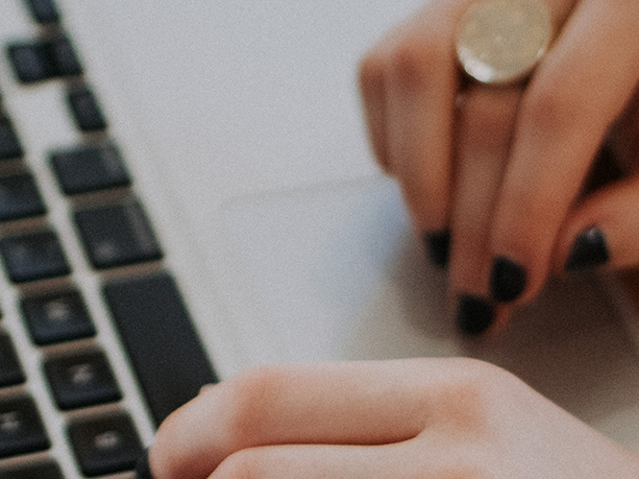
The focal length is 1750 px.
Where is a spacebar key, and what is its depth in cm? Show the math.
Pixel: (157, 340)
Endpoints: (134, 278), (182, 403)
Span in the image = sqrt((182 - 134)^2 + (403 - 278)^2) = 134 px
Real span ≈ 2.9 cm
Depth = focal length * real span / span in the image = 1750 * 2.9 / 134 = 37.9 cm
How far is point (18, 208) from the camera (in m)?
0.39
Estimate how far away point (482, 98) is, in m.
0.41
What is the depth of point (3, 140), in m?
0.41
